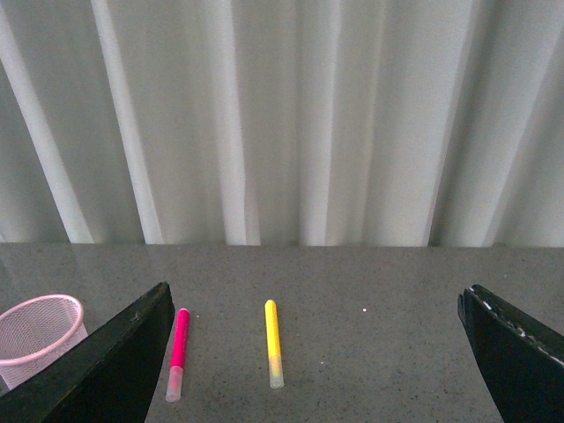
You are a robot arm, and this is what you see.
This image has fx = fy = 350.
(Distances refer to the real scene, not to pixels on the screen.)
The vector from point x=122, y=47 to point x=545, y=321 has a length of 694mm.
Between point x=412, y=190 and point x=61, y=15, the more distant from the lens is point x=412, y=190.
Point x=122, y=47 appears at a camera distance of 473mm.
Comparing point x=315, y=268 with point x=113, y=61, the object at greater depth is point x=315, y=268.
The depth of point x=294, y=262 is 609mm.
